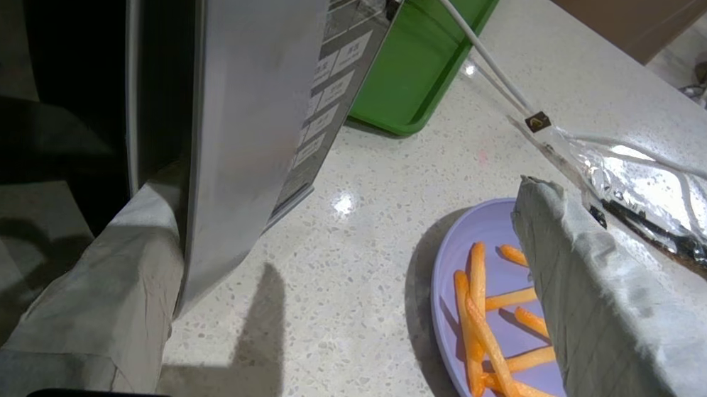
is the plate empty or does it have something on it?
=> It has fries on it.
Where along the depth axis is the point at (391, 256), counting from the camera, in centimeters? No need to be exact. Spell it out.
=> thirty centimetres
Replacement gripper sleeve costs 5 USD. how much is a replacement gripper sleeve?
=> A replacement gripper sleeve costs 5 USD.
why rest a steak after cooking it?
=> Resting lets the juices settle so less runs out when you cut it.
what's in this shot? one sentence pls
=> A wrist-camera view of a speckled pale countertop with a purple plate of fries, a green tray, a metal appliance and some white cable, with two fabric-covered gripper fingers at the edges.
